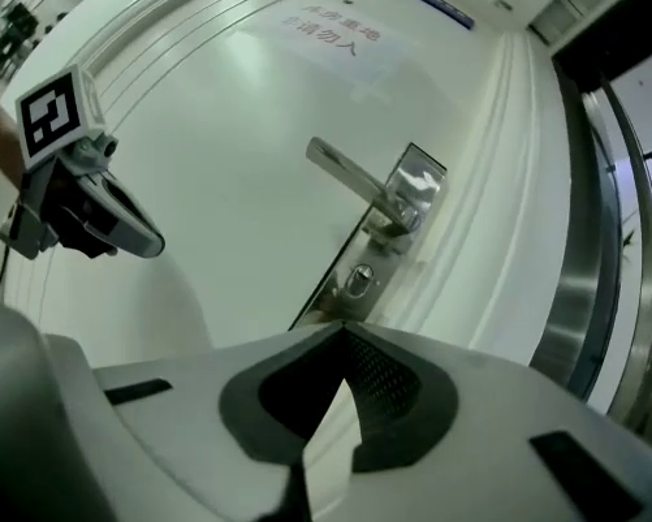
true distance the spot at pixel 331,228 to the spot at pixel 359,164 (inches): 4
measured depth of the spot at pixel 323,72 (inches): 9
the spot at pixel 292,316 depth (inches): 9
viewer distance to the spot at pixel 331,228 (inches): 9
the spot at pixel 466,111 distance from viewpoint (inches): 10
